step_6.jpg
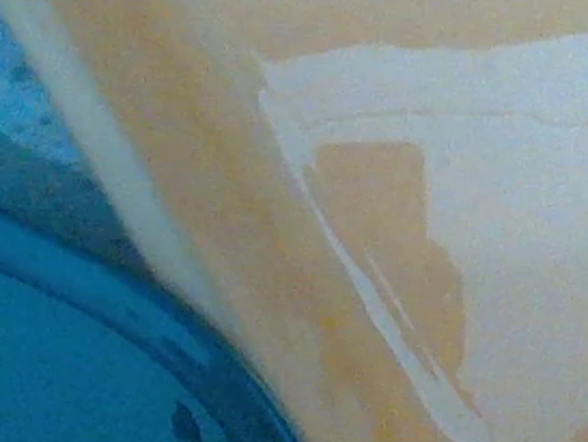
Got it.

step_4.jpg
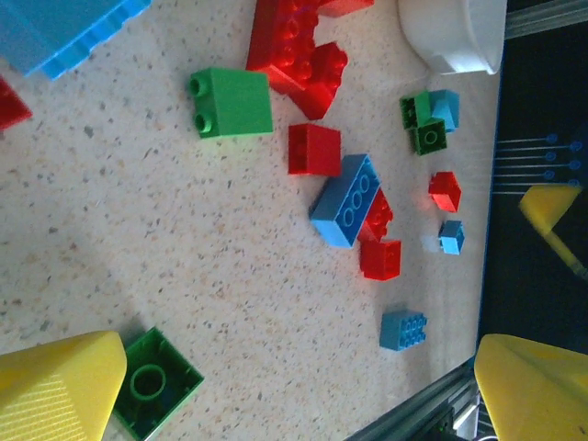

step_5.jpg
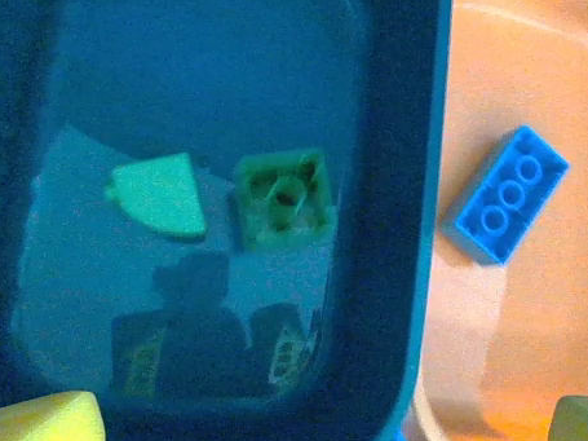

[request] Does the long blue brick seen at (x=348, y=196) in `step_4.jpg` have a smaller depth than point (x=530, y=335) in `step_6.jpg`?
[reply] Nope.
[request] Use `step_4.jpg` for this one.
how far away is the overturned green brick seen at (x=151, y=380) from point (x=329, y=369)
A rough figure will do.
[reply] 0.17 m.
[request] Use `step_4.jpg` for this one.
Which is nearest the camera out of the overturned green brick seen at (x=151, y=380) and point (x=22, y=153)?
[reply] Point (x=22, y=153).
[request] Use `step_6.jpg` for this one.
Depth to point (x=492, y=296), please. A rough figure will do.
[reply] 0.15 m.
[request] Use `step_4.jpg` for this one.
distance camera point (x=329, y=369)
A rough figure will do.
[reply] 0.28 m.
